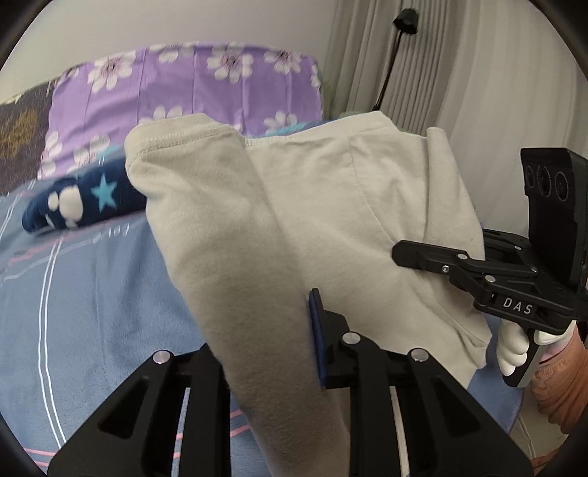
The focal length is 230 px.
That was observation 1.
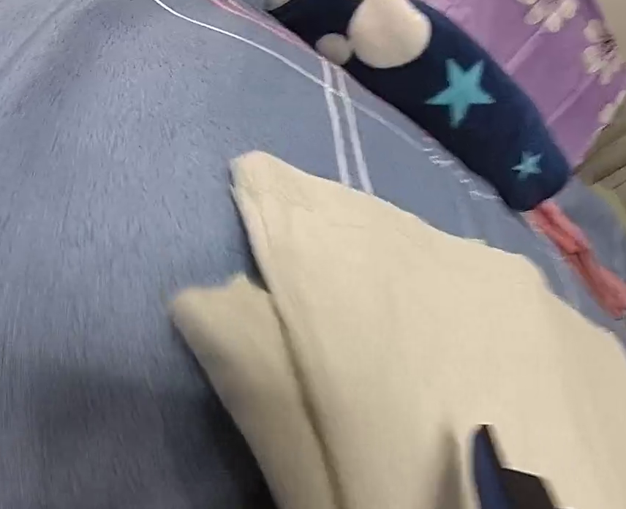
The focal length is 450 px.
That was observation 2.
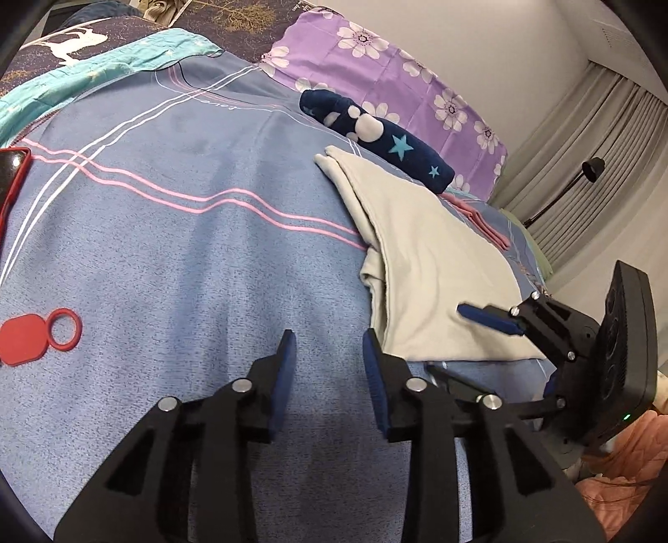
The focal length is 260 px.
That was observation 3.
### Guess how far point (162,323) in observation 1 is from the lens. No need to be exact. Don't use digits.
six inches

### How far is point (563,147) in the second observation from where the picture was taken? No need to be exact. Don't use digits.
forty-eight inches

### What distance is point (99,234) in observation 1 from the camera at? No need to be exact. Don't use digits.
eight inches

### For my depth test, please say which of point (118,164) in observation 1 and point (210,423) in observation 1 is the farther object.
point (118,164) in observation 1

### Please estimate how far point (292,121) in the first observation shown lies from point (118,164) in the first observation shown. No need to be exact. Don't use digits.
thirty-nine inches

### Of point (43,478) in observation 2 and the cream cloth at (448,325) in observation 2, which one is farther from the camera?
the cream cloth at (448,325) in observation 2

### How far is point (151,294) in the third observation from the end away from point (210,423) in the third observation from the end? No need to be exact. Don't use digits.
six inches

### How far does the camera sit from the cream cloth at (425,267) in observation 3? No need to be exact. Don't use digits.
nine inches

